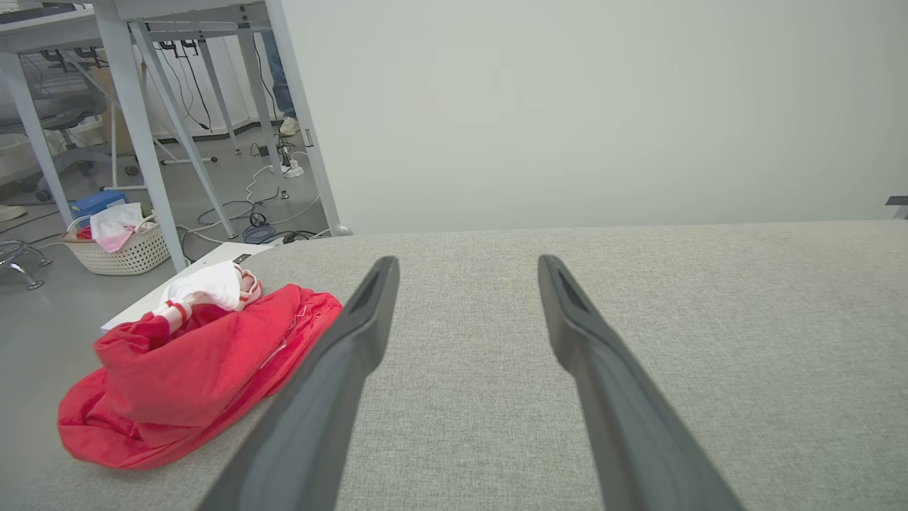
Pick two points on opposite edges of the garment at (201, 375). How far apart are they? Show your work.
True size ≈ 9.5 cm
Edges: (150, 311), (237, 419)
Apparent size = √((237 - 150)² + (419 - 311)²) = 139 px
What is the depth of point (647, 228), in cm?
45.2
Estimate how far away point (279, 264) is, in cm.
44.6
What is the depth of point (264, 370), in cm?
25.7
